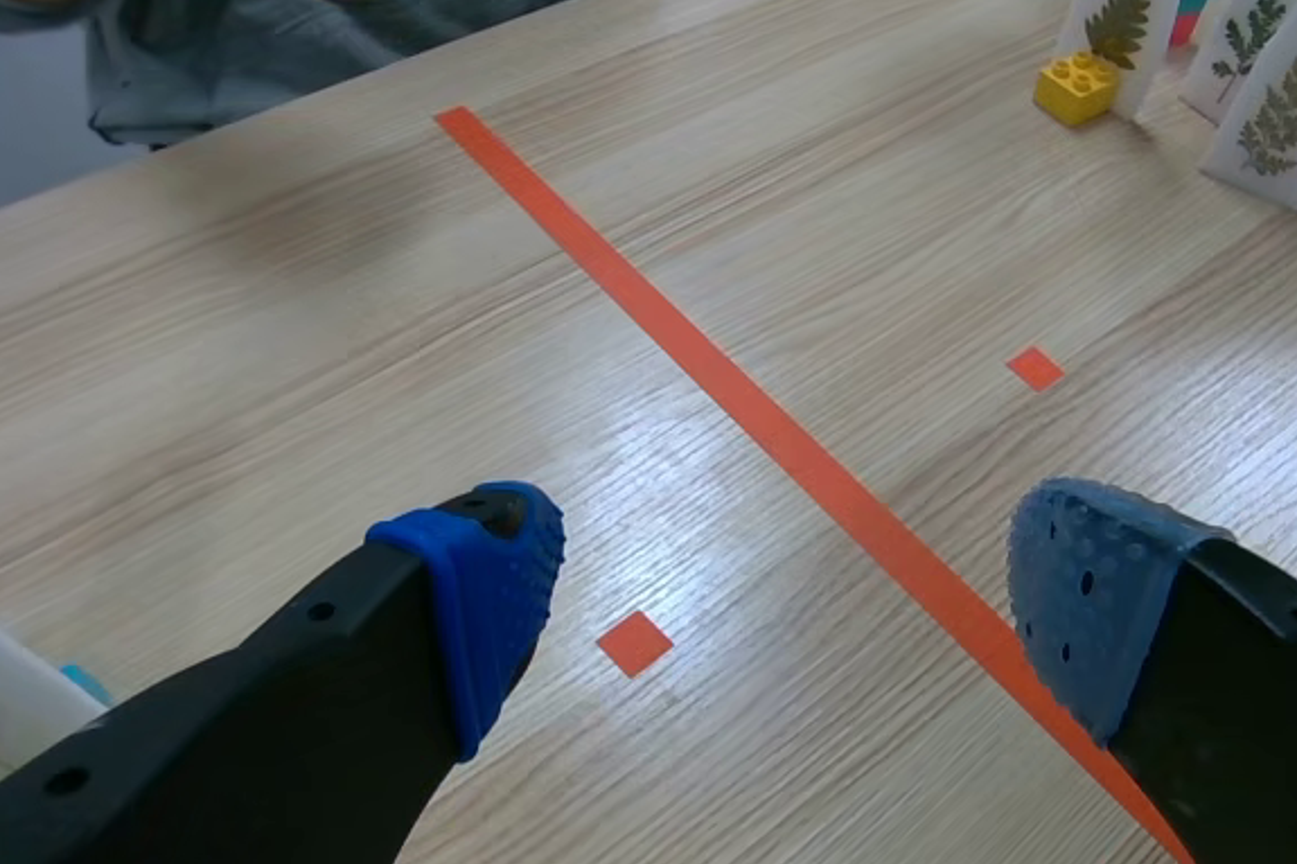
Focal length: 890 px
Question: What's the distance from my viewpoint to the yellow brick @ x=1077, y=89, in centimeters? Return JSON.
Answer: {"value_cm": 48.9}

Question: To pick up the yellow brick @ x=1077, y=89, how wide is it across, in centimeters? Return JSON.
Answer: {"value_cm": 4.4}

